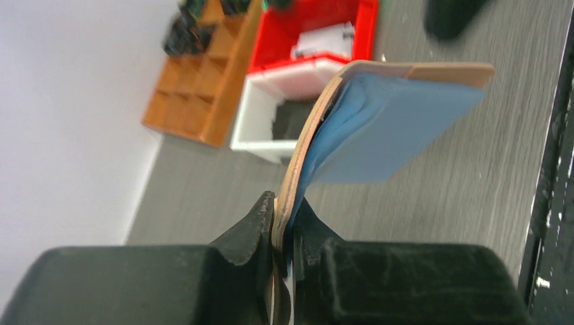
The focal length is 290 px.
Compare the depth of point (440, 156) and the card holder at pixel (392, 122). Which is farther?
Answer: point (440, 156)
Report the depth value at point (116, 62). (Unit: metres)
Answer: 0.631
Depth to point (136, 126), please. (Unit: metres)
Answer: 0.682
closer one? point (543, 286) / point (292, 132)
Answer: point (543, 286)
Check: point (229, 271) nearer than 0.02 m to camera? Yes or no?
Answer: no
I need to know: is point (93, 97) over 1 m from the camera? Yes or no?
Answer: no
